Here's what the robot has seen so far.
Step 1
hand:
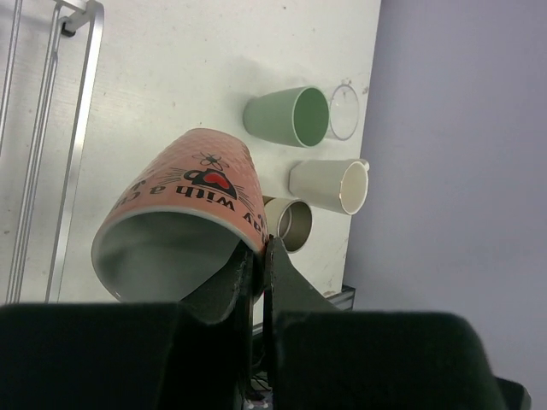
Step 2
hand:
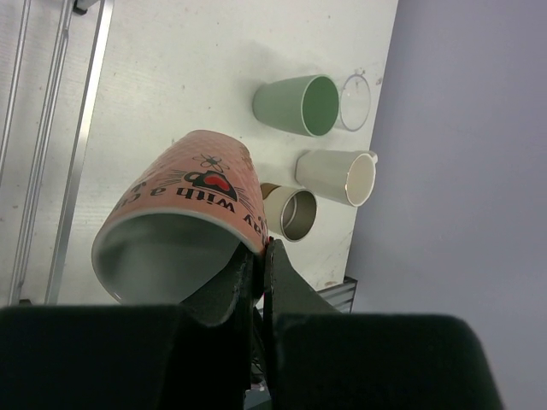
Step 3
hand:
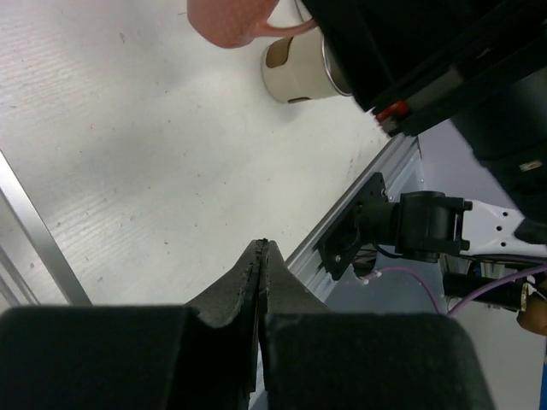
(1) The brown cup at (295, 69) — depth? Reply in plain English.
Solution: From where the picture was taken, the brown cup at (295, 69) is about 325 millimetres away.
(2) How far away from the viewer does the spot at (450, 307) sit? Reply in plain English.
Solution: The photo places the spot at (450, 307) at a depth of 915 millimetres.
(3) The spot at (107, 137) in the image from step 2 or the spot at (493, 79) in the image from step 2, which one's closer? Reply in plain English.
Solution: Of the spot at (493, 79) in the image from step 2 and the spot at (107, 137) in the image from step 2, the one in front from the camera's view is the spot at (107, 137) in the image from step 2.
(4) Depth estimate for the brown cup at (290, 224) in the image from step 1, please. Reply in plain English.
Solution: The camera is separated from the brown cup at (290, 224) in the image from step 1 by 519 millimetres.
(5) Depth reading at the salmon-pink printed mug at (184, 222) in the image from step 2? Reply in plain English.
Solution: The range from the camera to the salmon-pink printed mug at (184, 222) in the image from step 2 is 170 millimetres.
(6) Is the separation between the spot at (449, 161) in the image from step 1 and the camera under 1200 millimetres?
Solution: yes
